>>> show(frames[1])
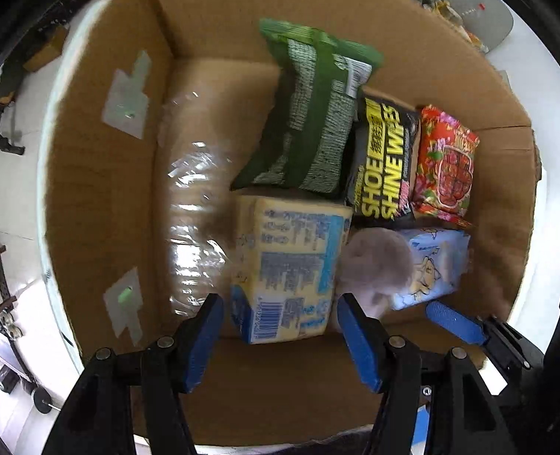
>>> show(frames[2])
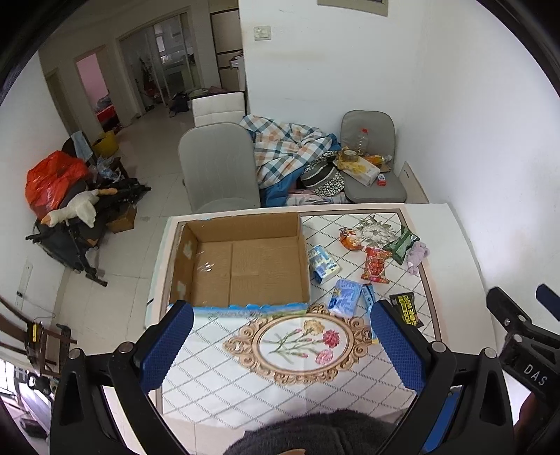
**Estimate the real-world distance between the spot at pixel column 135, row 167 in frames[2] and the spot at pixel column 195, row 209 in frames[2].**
1.928 m

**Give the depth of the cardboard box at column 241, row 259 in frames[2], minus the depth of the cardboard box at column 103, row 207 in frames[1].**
0.534 m

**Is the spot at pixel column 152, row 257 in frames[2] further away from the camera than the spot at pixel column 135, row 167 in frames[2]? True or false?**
false

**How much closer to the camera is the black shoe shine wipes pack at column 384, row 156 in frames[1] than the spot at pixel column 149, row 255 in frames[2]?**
1.311 m

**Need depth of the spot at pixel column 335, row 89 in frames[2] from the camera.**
1.011 m

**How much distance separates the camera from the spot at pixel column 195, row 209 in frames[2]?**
1.128 m

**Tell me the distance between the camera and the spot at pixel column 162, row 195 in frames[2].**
1.842 m

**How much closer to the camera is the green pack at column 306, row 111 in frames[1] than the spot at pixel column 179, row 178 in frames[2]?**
1.862 m

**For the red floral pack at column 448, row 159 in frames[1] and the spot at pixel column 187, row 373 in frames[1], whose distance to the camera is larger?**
the red floral pack at column 448, row 159 in frames[1]

